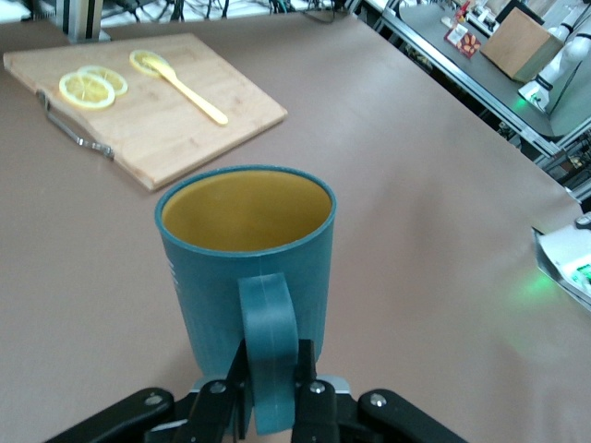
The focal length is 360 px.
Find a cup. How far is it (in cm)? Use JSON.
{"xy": [247, 230], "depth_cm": 20.4}
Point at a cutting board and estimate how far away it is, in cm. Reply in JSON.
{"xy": [161, 137], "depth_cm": 45.9}
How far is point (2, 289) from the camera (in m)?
0.289
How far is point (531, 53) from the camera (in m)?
2.378
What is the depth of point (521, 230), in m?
0.906
